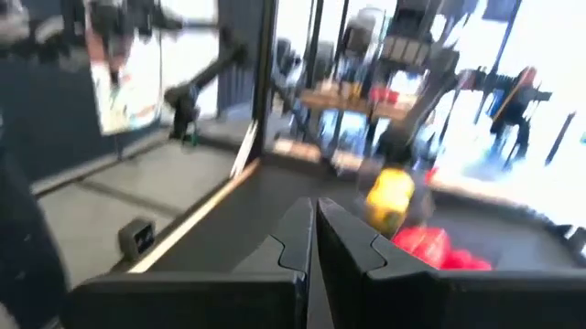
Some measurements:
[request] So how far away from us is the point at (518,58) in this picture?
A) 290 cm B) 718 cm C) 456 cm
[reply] A
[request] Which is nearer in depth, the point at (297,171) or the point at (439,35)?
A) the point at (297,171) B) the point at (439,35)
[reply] B
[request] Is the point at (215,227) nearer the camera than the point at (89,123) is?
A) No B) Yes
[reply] B
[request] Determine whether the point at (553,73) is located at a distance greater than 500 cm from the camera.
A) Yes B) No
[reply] B
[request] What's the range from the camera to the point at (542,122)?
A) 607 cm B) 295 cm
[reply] B
